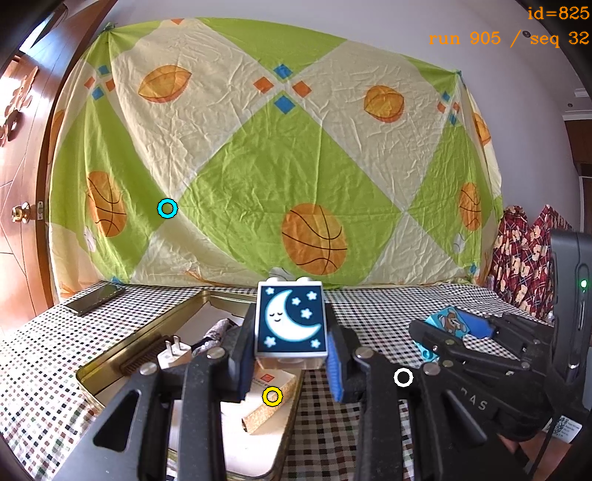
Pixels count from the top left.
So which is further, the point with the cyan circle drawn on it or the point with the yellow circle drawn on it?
The point with the cyan circle drawn on it
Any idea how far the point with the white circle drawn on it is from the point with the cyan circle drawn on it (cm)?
~52.0 centimetres
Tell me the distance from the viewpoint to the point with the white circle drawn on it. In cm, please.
~6.5 centimetres
